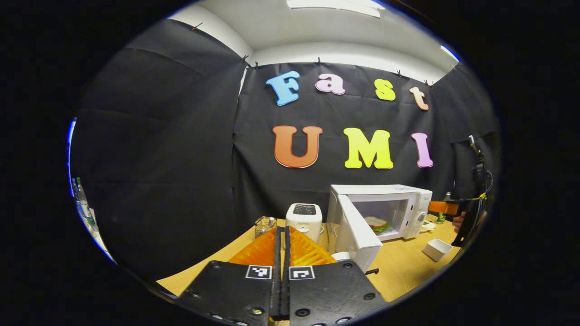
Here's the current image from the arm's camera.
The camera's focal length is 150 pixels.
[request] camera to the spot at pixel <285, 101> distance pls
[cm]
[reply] 87.7
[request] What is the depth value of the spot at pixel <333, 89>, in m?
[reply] 0.855
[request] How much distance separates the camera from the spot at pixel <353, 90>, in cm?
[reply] 82.4
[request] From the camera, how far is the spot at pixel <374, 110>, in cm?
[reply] 79.2
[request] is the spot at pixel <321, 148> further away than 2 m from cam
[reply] No
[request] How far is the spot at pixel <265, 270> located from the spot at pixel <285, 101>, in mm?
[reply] 983
